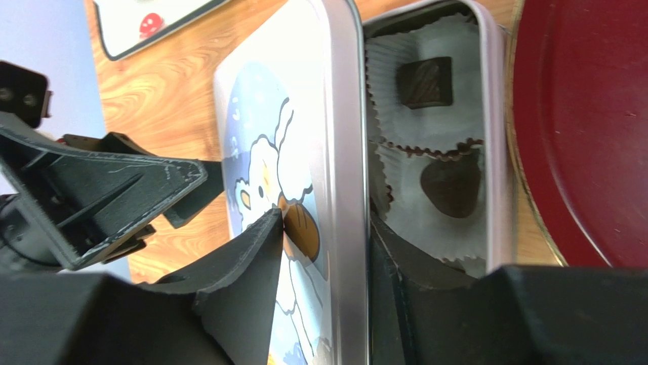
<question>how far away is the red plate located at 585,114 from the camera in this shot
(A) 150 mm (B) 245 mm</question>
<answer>A</answer>
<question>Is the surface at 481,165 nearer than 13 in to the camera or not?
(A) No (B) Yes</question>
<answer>B</answer>
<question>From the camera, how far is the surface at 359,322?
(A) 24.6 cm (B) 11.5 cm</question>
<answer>B</answer>
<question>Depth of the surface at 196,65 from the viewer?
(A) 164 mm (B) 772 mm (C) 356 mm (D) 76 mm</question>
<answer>C</answer>
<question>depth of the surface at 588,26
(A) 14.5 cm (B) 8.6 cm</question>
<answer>A</answer>
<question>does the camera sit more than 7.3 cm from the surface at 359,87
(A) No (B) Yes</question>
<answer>B</answer>
